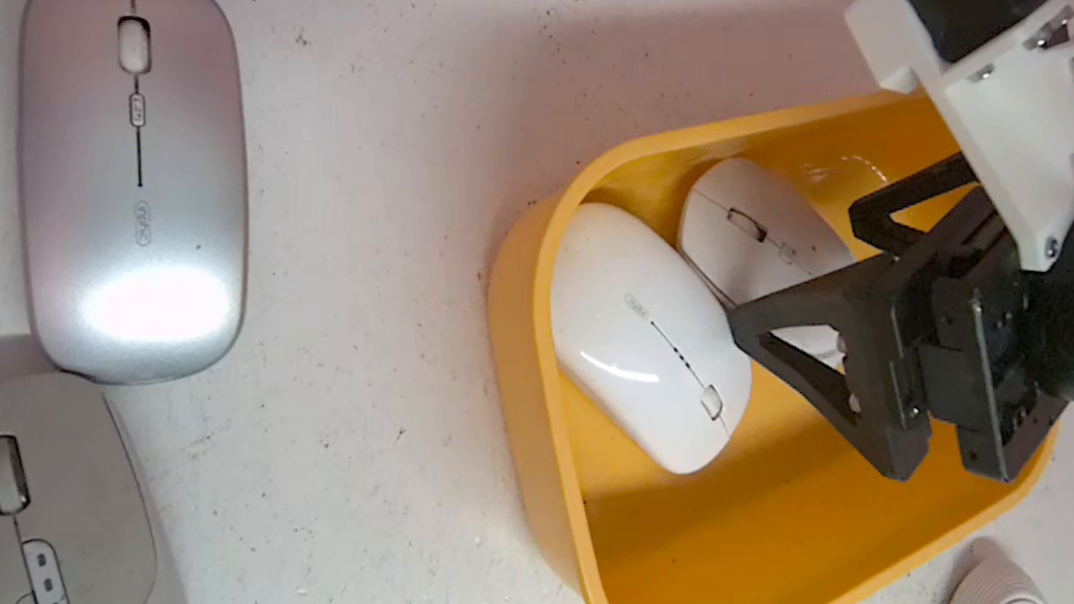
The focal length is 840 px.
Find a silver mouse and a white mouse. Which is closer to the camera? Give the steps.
Silver mouse: at (131, 100), depth ~ 23.0 cm
White mouse: at (655, 361), depth ~ 29.8 cm
Comparison: 23.0 < 29.8
Answer: silver mouse
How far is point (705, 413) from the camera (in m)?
0.306
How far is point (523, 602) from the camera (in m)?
0.307
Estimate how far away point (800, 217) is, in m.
0.340
